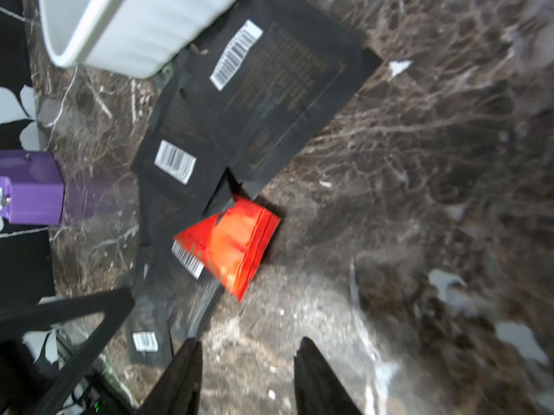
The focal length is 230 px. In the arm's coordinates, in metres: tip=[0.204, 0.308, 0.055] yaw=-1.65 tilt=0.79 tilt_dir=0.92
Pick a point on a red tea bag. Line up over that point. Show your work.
Red tea bag: at (228, 239)
Spot straight below the gripper: (297, 307)
Gap right in the image ≈ -0.038 m
Gap up in the image ≈ 0.033 m
Image right, in the arm's axes = (cos(yaw), sin(yaw)) = (cos(-1.65), sin(-1.65)) = (-0.079, -0.997)
Image up, in the arm's axes = (-sin(yaw), cos(yaw)) = (0.997, -0.079)
Move = gap right * image right + gap up * image up = -0.038 * (-0.079, -0.997) + 0.033 * (0.997, -0.079) = (0.036, 0.035) m
New position = tip + move = (0.204, 0.308) + (0.036, 0.035) = (0.240, 0.343) m
Length of the move = sqrt(0.036^2 + 0.035^2) = 0.050 m
Already lined up (within 0.02 m)? 0.050 >= 0.02, so no
